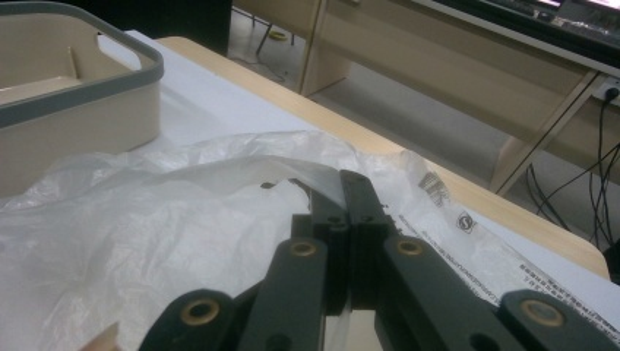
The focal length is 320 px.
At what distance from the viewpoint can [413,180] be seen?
0.322 m

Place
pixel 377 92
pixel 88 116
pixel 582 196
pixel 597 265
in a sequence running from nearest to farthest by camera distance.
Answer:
pixel 88 116, pixel 597 265, pixel 582 196, pixel 377 92

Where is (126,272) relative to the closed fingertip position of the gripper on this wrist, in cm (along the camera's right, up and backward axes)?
(-14.0, -6.3, -11.4)

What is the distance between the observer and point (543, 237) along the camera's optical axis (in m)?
0.415

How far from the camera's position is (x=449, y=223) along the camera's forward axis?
27.6 centimetres

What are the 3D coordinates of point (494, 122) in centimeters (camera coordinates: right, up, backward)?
(84.6, 24.5, -144.5)

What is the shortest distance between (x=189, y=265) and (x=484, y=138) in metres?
2.269

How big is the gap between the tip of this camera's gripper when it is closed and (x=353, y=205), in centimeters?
2.3

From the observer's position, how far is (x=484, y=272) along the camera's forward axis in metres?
0.239

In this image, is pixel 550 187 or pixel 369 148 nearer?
pixel 369 148

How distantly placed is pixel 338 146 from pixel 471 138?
205.2 centimetres

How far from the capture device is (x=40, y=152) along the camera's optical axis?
254mm

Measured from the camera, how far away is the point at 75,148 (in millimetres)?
279

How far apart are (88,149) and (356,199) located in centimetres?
29.6

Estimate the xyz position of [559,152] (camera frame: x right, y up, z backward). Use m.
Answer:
(1.063, 0.097, -1.344)

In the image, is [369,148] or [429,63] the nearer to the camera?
[369,148]

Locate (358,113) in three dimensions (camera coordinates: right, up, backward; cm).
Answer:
(30.3, 38.4, -196.0)

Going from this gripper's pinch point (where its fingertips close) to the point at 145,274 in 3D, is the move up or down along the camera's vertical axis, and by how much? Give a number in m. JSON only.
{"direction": "down", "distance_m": 0.065}

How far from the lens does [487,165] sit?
6.071 feet

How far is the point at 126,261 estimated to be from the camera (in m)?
0.230

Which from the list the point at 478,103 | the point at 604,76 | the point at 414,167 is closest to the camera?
the point at 414,167

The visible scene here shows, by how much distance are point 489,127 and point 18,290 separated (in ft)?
8.347

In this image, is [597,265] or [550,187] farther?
[550,187]

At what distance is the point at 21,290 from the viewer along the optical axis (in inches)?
8.46

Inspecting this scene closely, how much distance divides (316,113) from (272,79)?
1.615m

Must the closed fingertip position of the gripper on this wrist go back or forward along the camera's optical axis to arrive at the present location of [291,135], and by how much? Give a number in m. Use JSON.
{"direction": "forward", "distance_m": 0.177}

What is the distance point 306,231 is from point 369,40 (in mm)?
1650
